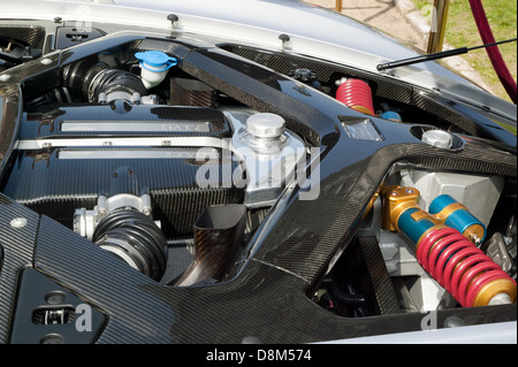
**how far away is the red coil spring at x=356, y=96 from the camera in this shot
No need to be exact. Say it as you would aloud.**
two hundred five centimetres

**how far away is the surface at x=75, y=209 from the camera in this shot
No need to be exact. Say it as you would aloud.**
one hundred seventy-one centimetres

**how far away is the silver cap at x=265, y=125 from the camera in this shot
No need to be exact. Say it as you would aloud.**
one hundred eighty-one centimetres

**how far away is the surface at x=14, y=272 from the camera in this shot
No need to be exact. Say it as you would aloud.**
one hundred forty-six centimetres

**how far away is the blue filler cap at x=155, y=60 from the camera in this shot
No need to be exact. Say it as you would aloud.**
two hundred six centimetres

**how far away is the black rubber hose at x=134, y=241 from the camera in this shot
No need to be exact. Say it as you would aloud.**
one hundred fifty-nine centimetres

**The surface at x=386, y=62 farther than the surface at x=515, y=190 by? No need to be exact. Say it as you would aloud.**
thirty-three centimetres

